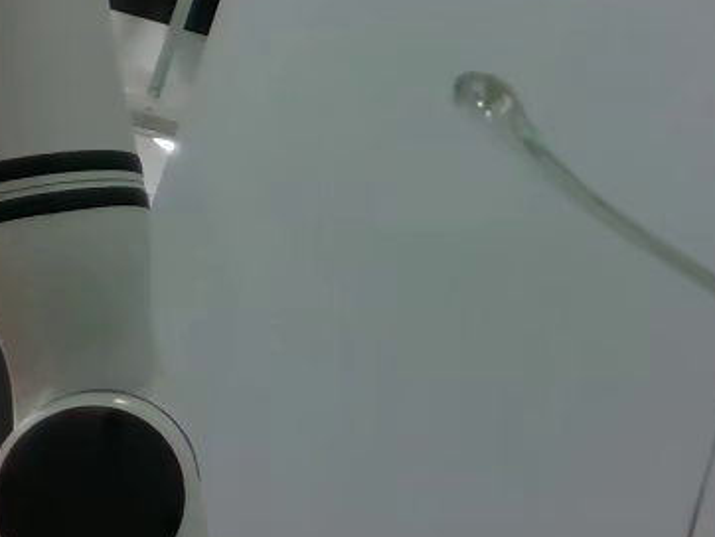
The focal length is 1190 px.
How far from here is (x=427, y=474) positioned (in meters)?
0.73

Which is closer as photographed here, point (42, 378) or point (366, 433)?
point (42, 378)

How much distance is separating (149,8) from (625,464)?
14.054 feet

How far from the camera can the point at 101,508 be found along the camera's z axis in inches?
14.81

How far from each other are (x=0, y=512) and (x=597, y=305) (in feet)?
1.47

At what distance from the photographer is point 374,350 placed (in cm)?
74.9

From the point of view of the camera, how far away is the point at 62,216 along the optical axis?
37.8 centimetres

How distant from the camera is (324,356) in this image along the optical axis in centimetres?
75.2

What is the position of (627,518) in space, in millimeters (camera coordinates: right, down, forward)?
(162, 150, 713)

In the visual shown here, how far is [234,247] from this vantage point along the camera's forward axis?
0.77 meters

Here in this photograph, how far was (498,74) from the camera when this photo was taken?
0.77 meters

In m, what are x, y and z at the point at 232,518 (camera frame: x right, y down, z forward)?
(-0.077, 0.155, 0.744)

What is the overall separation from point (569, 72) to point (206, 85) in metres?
0.24

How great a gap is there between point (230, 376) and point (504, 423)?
0.17 m

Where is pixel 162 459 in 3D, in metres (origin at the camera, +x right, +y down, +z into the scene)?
(-0.061, 0.060, 0.378)

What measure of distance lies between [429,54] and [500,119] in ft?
0.21

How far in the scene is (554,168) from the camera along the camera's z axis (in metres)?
0.76

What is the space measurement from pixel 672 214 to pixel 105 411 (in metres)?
0.47

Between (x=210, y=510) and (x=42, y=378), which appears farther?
(x=210, y=510)

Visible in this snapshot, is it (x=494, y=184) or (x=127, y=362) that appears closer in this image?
(x=127, y=362)

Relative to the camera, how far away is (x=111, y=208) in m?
0.39
